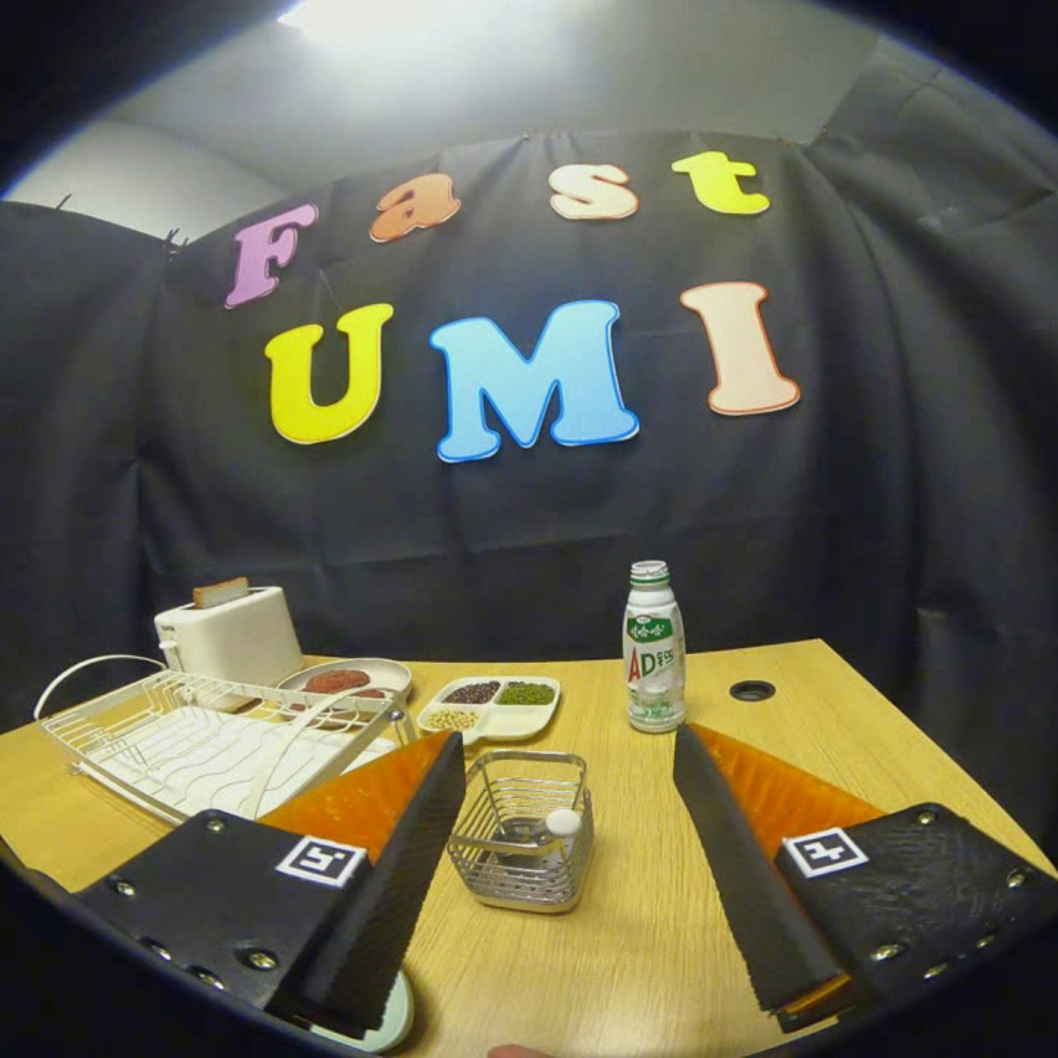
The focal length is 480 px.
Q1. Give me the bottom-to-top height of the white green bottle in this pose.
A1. It stands 186 mm high.

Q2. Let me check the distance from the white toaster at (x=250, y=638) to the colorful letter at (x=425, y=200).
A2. 996 mm

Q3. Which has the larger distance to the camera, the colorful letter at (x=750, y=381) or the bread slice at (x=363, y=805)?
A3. The more distant is the colorful letter.

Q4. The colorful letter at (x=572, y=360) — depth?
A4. Close to 729 mm.

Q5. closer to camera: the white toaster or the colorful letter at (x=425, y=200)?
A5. The white toaster sits closer.

